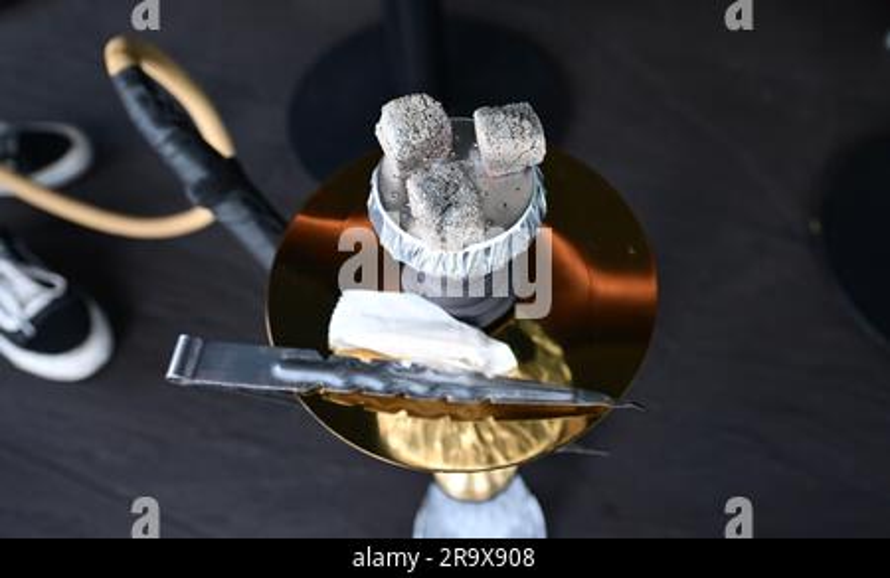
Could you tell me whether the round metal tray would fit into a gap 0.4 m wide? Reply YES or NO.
YES.
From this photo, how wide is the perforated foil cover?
0.070 m.
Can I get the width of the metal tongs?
0.022 m.
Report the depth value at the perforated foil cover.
0.651 m.
